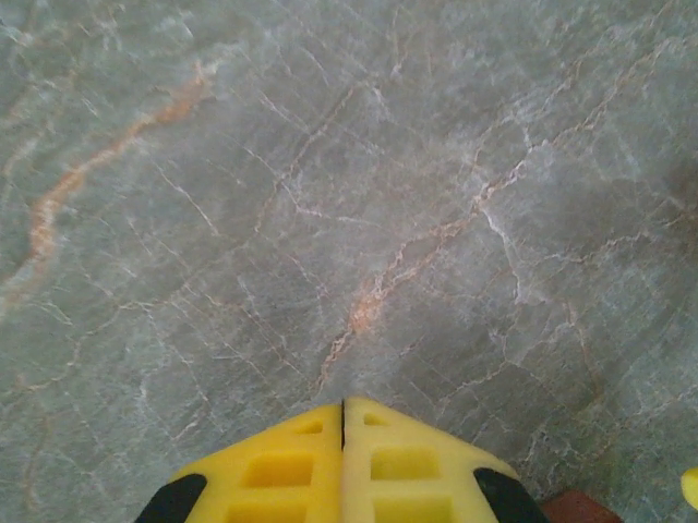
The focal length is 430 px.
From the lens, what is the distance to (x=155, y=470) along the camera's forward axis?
14.3 centimetres

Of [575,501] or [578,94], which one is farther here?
[578,94]

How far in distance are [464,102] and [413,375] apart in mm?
108

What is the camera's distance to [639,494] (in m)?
0.17

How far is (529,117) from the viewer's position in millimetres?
174

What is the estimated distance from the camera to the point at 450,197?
0.545 feet

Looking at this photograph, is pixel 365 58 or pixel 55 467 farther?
pixel 365 58

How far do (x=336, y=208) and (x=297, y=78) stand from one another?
51 mm

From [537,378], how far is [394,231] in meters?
0.08

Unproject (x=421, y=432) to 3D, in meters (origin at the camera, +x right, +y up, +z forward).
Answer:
(0.013, -0.029, 0.072)

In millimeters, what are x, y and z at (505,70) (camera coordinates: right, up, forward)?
(66, 78, 173)

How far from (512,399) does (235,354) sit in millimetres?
106

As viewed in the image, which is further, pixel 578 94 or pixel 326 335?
pixel 578 94

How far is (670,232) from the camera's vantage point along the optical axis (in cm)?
18.1

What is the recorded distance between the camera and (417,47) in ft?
0.55

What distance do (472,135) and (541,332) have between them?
0.08 m

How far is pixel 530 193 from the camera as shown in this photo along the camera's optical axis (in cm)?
17.2

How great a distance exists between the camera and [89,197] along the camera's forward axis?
14.5 cm

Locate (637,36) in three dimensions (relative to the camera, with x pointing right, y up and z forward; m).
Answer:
(0.128, 0.098, 0.185)

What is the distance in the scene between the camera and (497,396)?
0.16m

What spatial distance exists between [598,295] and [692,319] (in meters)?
0.05
